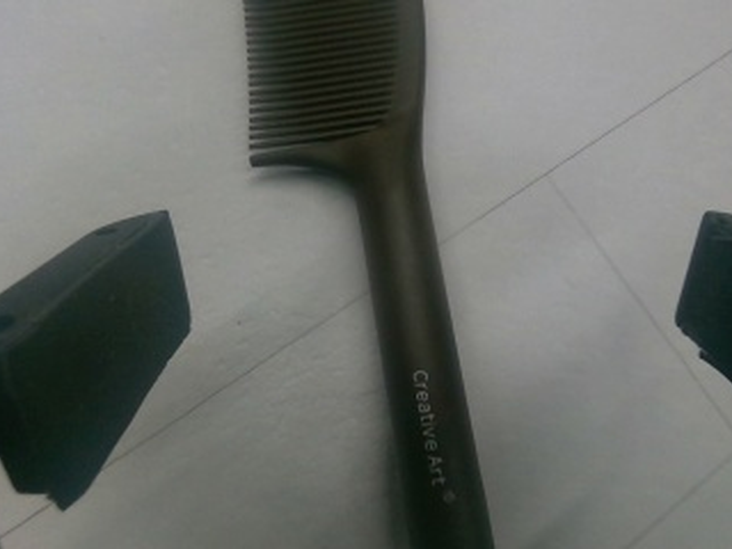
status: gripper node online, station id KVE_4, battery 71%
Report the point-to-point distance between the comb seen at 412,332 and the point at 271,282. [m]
0.042 meters
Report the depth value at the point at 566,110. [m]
0.143 meters
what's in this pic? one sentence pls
A dark comb with a long handle lies on a pale surface between two black gripper fingers.
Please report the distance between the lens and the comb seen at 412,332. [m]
0.116 meters
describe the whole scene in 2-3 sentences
A dark comb lies on a light grey surface crossed by thin straight lines, with its teeth toward the top and its handle running down out of frame. The handle has "Creative Art" printed on it in light letters. Black gripper fingers show at the left and right edges, and the lighting is fairly dim.
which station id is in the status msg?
KVE_4
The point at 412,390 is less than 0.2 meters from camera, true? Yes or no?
yes
